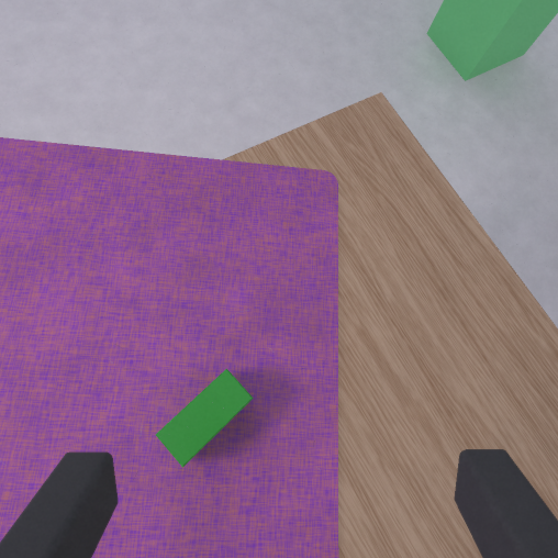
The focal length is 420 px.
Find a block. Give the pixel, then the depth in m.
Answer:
(203, 417), 0.321 m

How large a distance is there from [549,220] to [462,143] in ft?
1.194

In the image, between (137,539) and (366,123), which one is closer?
(137,539)

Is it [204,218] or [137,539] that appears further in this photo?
[204,218]

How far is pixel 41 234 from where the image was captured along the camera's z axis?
15.64 inches

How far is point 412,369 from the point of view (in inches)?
15.60

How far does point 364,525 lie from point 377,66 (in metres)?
1.440

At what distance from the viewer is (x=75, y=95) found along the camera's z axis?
1264 millimetres

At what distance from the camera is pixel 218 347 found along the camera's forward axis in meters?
0.383

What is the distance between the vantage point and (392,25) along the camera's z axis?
1.483 meters

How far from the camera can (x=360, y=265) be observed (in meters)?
0.422

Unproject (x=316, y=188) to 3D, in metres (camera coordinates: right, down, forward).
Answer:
(0.040, -0.096, 0.442)

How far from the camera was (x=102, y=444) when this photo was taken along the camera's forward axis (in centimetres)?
35.1

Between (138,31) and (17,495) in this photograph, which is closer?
(17,495)

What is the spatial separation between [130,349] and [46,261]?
0.373 ft

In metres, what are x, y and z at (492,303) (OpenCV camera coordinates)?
(0.217, 0.025, 0.425)

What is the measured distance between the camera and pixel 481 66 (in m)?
1.398

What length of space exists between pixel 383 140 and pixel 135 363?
34.9 cm
